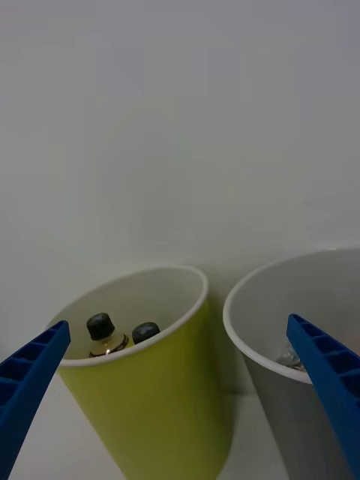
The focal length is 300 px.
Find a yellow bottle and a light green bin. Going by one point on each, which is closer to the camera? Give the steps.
Yellow bottle: at (104, 337), depth ≈ 34.0 cm
Light green bin: at (166, 403), depth ≈ 29.2 cm
Compare the depths: 29.2 < 34.0
Closer to the camera: light green bin
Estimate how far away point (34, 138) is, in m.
0.41
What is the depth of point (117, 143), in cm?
36.5
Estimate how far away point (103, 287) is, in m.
0.42
